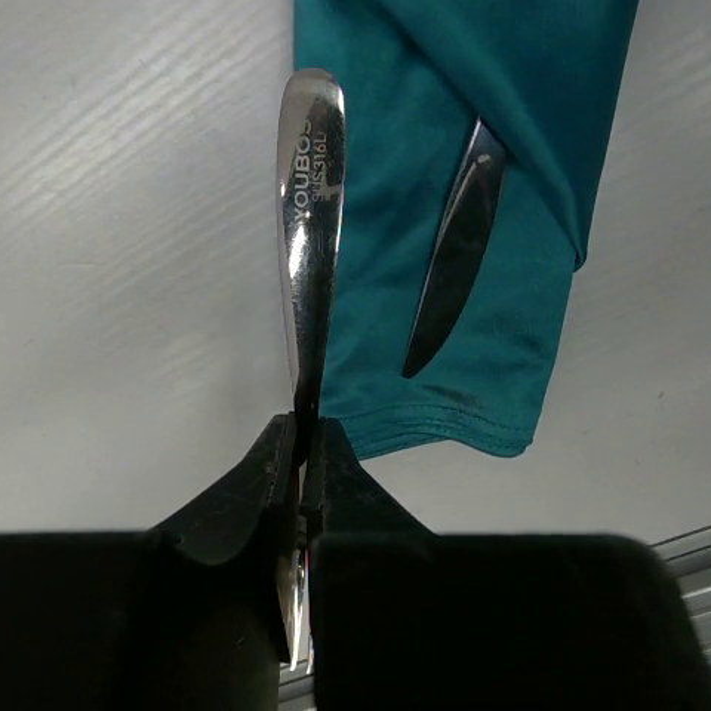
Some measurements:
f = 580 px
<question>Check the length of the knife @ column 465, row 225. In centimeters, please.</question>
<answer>Maybe 7.7cm.</answer>
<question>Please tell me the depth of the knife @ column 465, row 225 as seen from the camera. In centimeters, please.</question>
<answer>Around 17.9cm.</answer>
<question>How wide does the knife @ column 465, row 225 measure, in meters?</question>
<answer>It measures about 0.016m.</answer>
